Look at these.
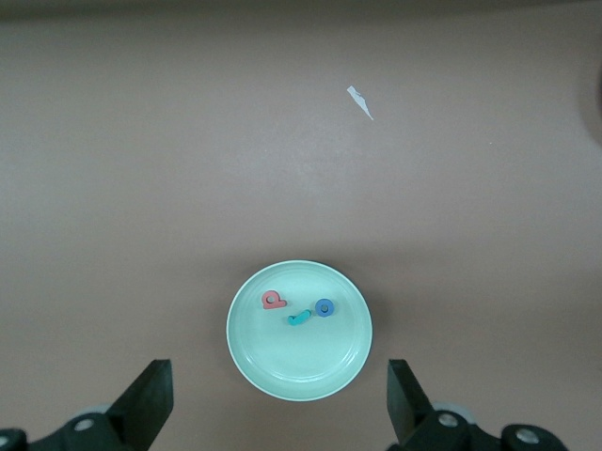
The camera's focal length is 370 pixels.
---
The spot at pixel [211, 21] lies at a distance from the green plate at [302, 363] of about 49.1 cm.
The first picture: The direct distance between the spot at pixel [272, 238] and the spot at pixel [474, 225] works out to 28.0 cm.
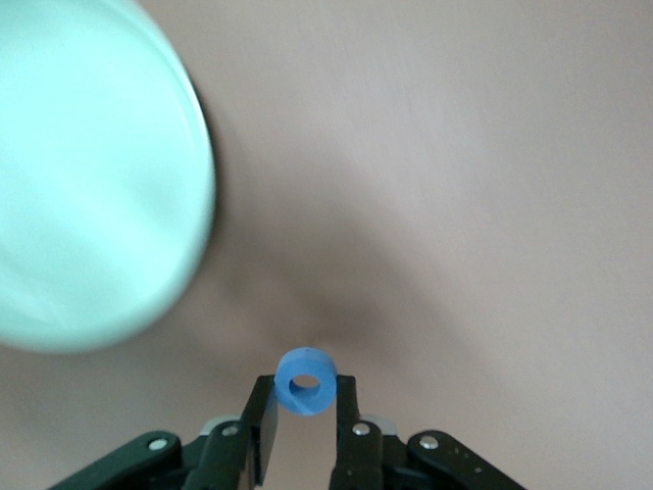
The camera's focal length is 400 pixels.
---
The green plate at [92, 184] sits 23.1 cm from the camera.
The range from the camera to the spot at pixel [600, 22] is 20.3 cm.
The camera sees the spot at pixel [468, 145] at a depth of 21.9 cm.
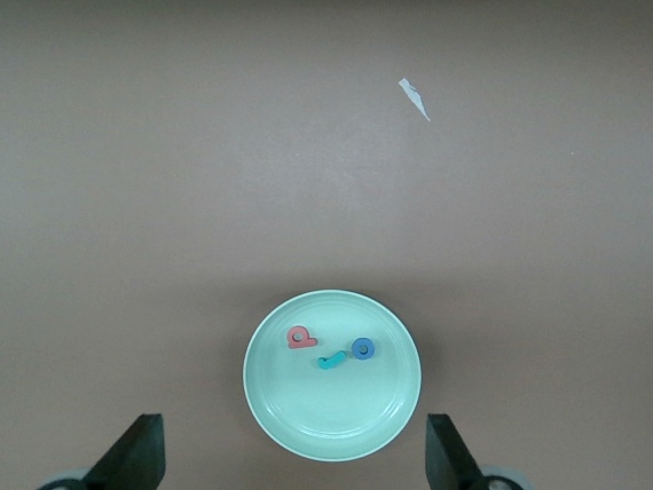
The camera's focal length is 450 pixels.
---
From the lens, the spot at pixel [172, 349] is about 52.3 cm away.
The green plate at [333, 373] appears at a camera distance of 51.3 cm.
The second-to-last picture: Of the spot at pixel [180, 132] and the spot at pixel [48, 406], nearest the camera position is the spot at pixel [180, 132].
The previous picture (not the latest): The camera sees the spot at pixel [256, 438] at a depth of 12.5 cm.
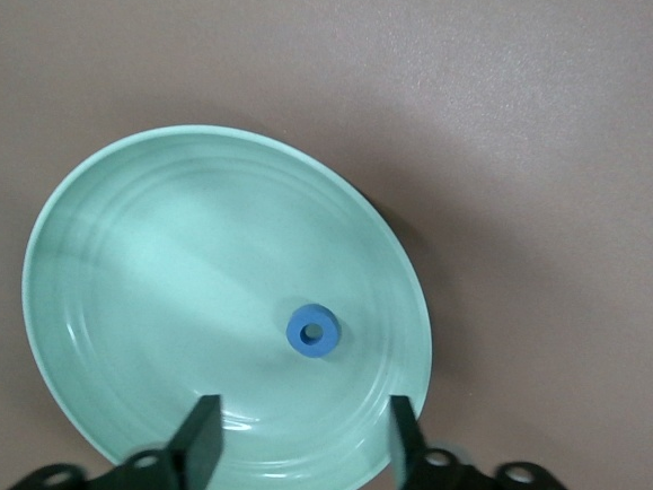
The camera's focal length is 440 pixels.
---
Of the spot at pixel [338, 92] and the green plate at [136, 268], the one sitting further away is the green plate at [136, 268].
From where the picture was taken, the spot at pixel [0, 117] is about 22.1 cm away.
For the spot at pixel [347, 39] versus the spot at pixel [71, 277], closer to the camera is the spot at pixel [347, 39].
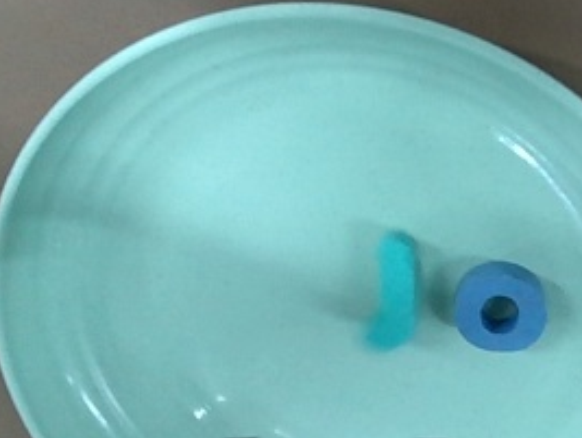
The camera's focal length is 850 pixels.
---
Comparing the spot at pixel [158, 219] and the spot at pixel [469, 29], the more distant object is the spot at pixel [158, 219].
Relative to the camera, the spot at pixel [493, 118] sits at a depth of 20.8 cm.
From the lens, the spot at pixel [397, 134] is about 21.9 cm away.
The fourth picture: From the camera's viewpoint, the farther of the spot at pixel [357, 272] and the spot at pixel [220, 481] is the spot at pixel [220, 481].
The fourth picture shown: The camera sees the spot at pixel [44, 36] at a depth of 20.6 cm.
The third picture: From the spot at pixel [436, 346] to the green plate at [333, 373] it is 12.4 cm.
